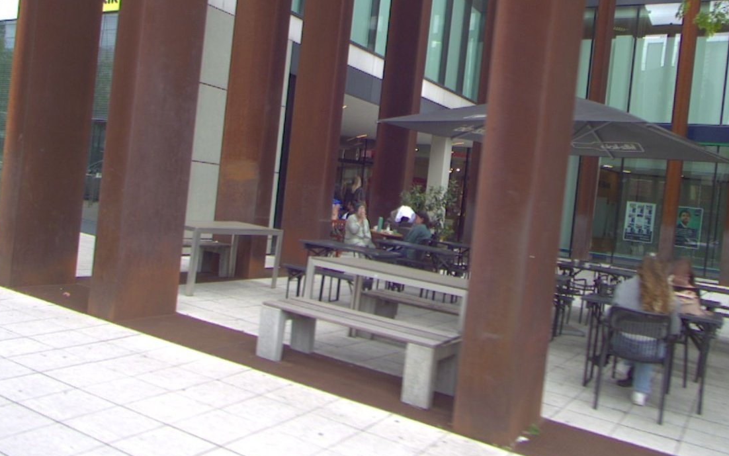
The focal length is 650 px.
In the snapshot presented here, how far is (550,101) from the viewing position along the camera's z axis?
3.94m

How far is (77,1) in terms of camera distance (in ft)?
22.3

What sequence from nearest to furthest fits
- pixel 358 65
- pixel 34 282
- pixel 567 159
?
pixel 567 159
pixel 34 282
pixel 358 65

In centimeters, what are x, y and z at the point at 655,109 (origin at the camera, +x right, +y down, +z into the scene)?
(954, -375, 2142)

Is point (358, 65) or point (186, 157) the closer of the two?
point (186, 157)

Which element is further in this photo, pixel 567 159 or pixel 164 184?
pixel 164 184

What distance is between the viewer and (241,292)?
26.6 ft

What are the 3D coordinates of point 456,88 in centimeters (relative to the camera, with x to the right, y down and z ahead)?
(321, -470, 2274)

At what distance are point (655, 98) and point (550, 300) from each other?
19561 mm

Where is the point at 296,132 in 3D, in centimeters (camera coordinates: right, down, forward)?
(-113, -152, 1070)

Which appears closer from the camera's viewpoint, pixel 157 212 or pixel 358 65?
pixel 157 212

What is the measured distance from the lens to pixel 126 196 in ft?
18.8

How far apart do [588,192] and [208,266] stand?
1409cm

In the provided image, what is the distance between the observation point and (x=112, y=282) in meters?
5.74

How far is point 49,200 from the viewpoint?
6796 mm

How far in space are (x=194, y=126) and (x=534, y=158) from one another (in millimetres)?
3620

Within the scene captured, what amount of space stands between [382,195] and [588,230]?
9.57 meters

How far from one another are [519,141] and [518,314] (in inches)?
39.1

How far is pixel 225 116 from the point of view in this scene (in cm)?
933

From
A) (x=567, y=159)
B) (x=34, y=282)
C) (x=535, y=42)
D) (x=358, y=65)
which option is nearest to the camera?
(x=535, y=42)

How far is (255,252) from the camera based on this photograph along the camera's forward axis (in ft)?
30.0

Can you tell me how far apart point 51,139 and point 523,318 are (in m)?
5.26

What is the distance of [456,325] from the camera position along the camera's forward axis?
25.8ft
